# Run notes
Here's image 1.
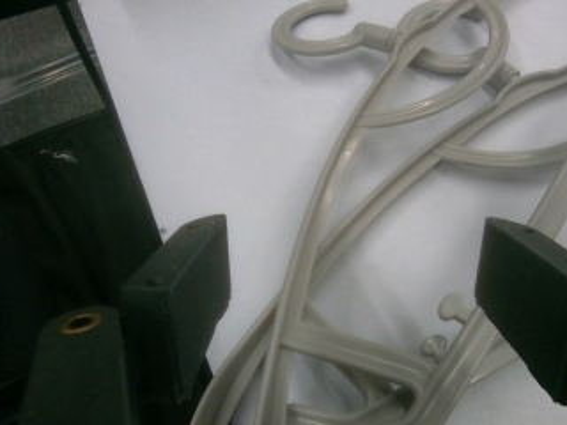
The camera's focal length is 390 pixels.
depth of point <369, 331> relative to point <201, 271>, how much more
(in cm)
About 7.4 centimetres
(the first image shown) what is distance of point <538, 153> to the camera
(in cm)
About 17.3 centimetres
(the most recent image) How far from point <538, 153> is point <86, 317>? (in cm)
About 19.3 centimetres
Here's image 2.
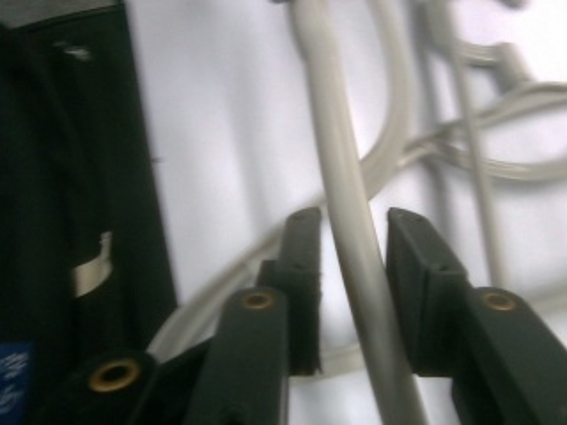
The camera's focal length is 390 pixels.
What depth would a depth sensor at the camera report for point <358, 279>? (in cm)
About 9.4 centimetres
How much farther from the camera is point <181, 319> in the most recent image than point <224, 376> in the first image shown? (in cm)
3.4 centimetres
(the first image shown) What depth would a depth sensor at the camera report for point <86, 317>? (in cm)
About 6.8 centimetres
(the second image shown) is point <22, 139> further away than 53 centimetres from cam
No
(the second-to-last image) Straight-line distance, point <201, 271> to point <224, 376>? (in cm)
About 8.1 centimetres
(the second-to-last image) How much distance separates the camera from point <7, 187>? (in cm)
About 29.1 centimetres
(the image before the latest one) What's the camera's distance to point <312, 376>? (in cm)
About 15.2 centimetres
